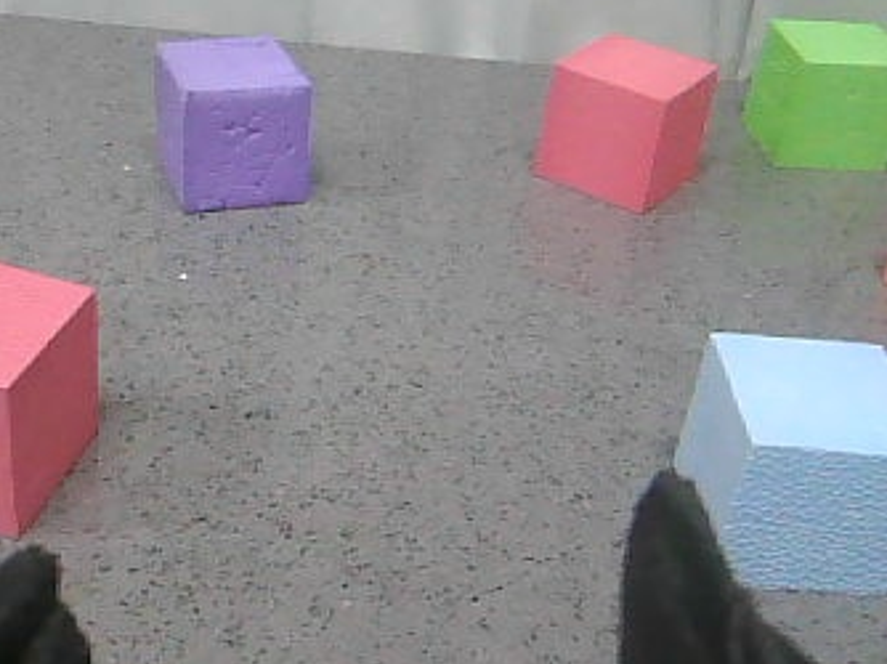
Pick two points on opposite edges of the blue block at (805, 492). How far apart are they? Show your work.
Actual size: about 8.1 cm
Opposite edges: (799, 588), (817, 341)
Size in pixels = sqrt((817 - 799)^2 + (588 - 341)^2) = 248 px
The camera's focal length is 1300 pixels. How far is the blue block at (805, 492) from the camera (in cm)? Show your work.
Depth = focal length * actual size / size in pixels = 1300 * 8.1 / 248 = 42.5 cm
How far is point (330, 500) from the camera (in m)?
0.442
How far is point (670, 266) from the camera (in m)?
0.593
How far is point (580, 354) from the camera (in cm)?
52.8
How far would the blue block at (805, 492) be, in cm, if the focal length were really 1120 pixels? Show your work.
Depth = focal length * actual size / size in pixels = 1120 * 8.1 / 248 = 36.6 cm
